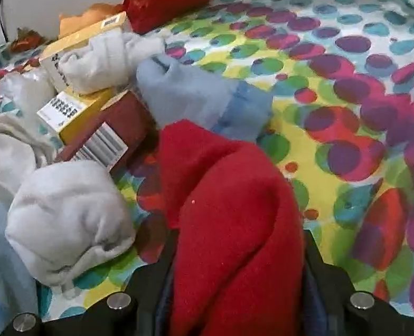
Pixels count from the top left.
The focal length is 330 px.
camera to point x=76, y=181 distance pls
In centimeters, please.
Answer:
~14.8 centimeters.
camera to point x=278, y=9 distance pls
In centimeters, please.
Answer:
~28.5 centimeters.
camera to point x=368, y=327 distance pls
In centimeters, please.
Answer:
~6.6 centimeters.
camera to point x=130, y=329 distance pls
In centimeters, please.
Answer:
~7.9 centimeters.
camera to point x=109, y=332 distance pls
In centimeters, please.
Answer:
~7.2 centimeters.
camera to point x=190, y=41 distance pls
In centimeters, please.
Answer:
~28.5 centimeters.
